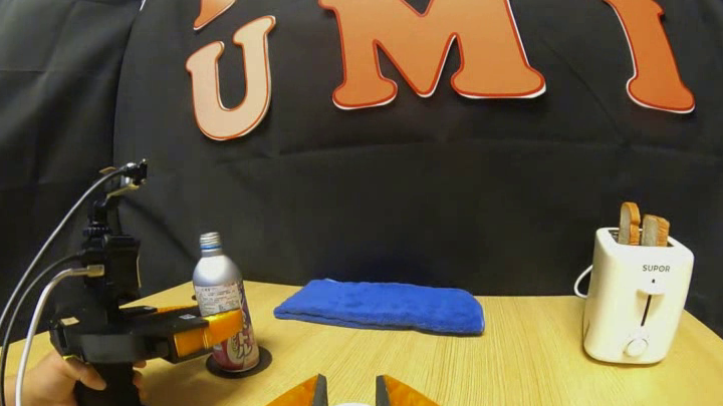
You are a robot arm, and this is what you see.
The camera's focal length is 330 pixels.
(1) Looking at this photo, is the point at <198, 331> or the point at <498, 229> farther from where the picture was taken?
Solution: the point at <498, 229>
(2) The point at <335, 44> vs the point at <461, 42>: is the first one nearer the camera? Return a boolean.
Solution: False
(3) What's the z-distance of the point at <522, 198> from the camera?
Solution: 17.0 inches from the camera.
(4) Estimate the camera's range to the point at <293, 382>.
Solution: The point at <293, 382> sits about 11.5 inches away.
